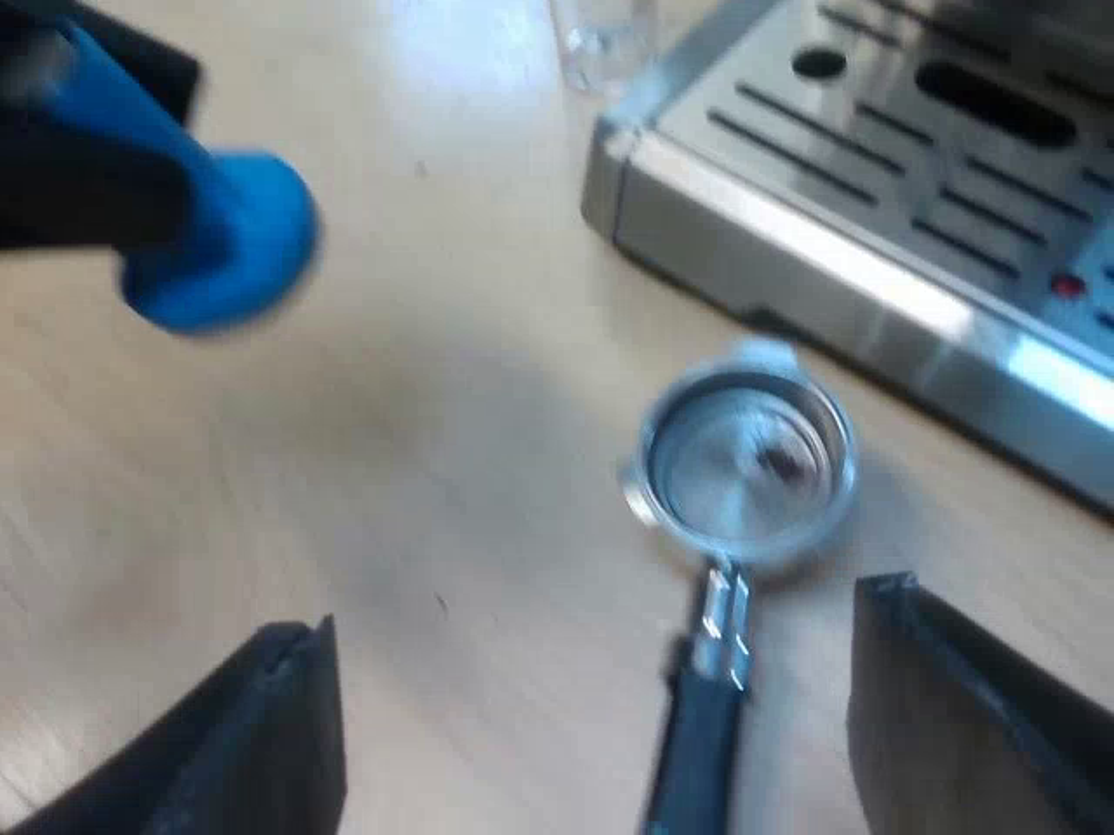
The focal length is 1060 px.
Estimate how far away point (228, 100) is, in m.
0.47
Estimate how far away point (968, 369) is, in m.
0.31
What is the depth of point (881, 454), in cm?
35.3
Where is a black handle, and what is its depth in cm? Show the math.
Pixel: (690, 801)
Edge pixels: (662, 749), (732, 763)
Span in the image = √((732 - 662)² + (763 - 749)²) = 71 px
True span ≈ 1.8 cm
Distance from the camera = focal length × true span / span in the image = 1060 × 1.8 / 71 = 26.9 cm
